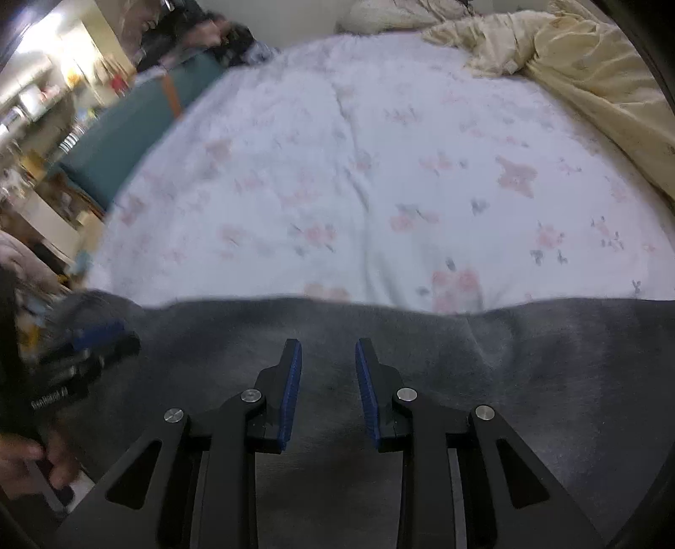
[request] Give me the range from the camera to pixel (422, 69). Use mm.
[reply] Around 378 millimeters.
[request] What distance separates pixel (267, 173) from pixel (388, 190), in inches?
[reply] Around 6.4 inches.
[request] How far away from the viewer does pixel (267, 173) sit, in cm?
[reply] Around 30.8 centimeters.
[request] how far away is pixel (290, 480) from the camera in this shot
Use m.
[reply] Around 0.128 meters.
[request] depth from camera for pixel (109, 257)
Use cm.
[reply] Around 33.3 centimeters.
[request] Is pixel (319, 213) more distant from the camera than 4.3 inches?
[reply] Yes.
